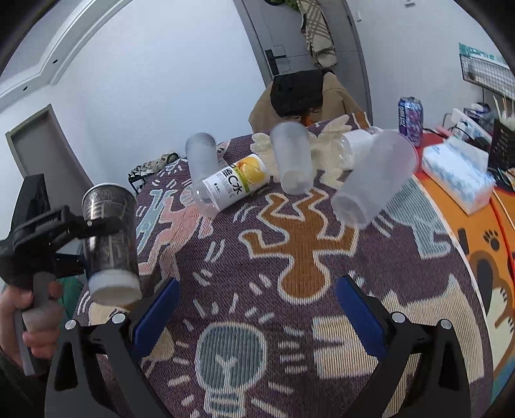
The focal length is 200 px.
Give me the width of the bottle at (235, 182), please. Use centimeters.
6.1 centimeters.
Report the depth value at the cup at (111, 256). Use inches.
6.2 inches.
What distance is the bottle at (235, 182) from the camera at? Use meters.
0.317 meters.
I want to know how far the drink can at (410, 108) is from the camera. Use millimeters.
278 millimeters.
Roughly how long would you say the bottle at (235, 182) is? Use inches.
5.3 inches.
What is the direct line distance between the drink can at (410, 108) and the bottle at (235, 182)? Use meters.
0.412 meters.
